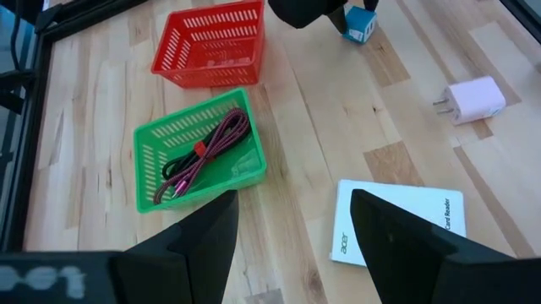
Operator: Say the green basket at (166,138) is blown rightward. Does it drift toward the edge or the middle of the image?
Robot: the middle
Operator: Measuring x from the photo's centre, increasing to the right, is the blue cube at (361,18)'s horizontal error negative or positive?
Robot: positive
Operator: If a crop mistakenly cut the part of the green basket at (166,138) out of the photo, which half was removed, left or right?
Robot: left
